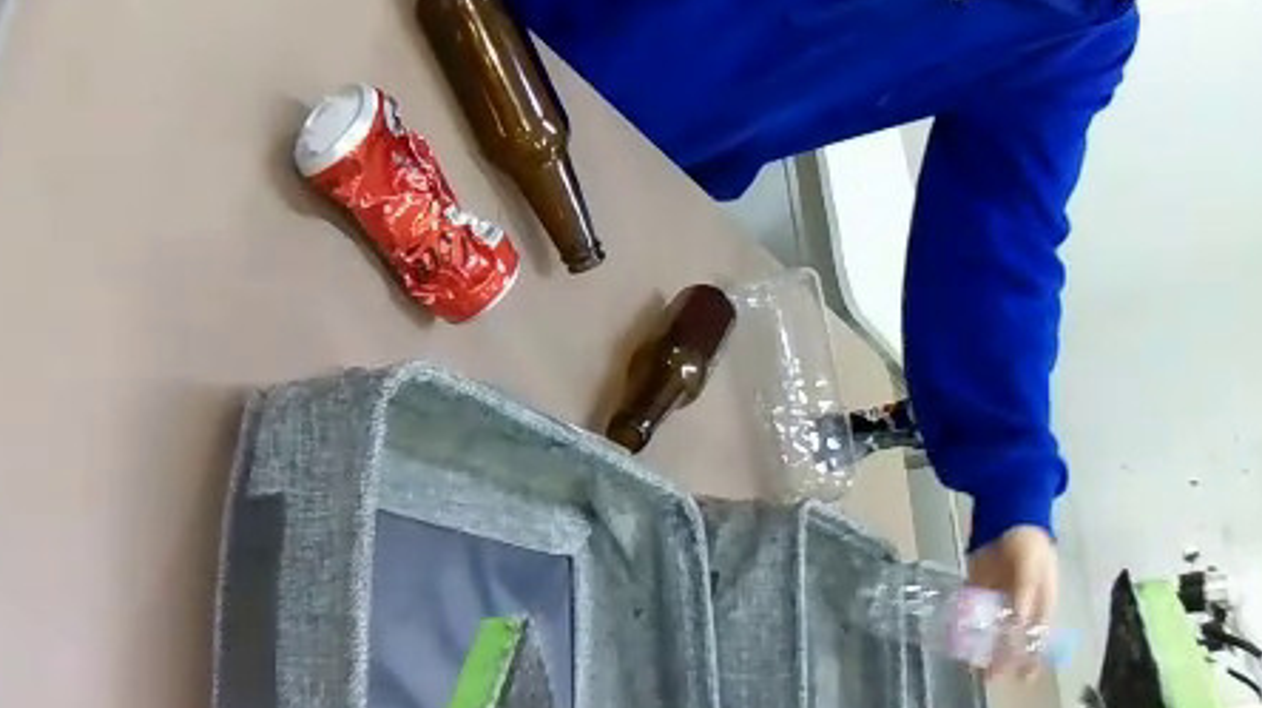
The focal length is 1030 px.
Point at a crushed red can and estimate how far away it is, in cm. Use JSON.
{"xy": [453, 260], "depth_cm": 48.8}
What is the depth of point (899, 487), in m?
1.27
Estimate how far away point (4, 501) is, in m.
0.29
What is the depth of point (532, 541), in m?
0.54
